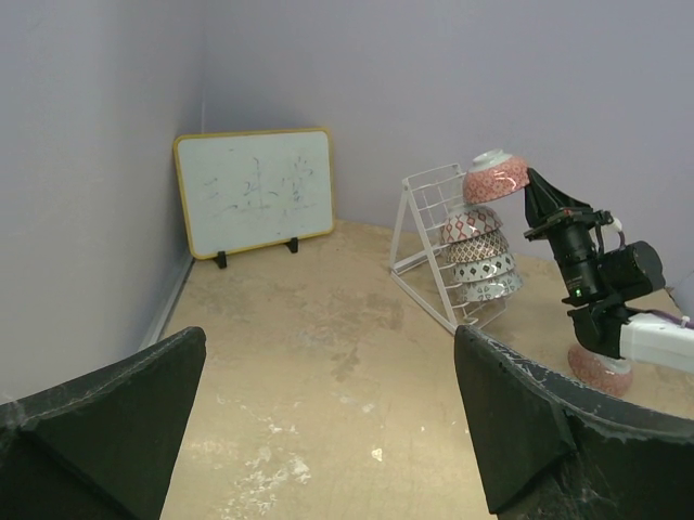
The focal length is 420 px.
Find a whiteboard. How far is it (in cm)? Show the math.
Pixel: (254, 190)
Endpoints: (182, 202), (331, 194)
Size in pixels = √((331 − 182)² + (202 − 194)²) = 149 px
Actual size ≈ 29.3 cm
Depth = focal length × actual size ÷ size in pixels = 420 × 29.3 ÷ 149 = 82.6 cm
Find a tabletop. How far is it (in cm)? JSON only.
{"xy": [326, 359], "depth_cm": 68.2}
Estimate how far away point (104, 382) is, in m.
0.092
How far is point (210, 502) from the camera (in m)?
0.501
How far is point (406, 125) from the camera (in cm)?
81.7
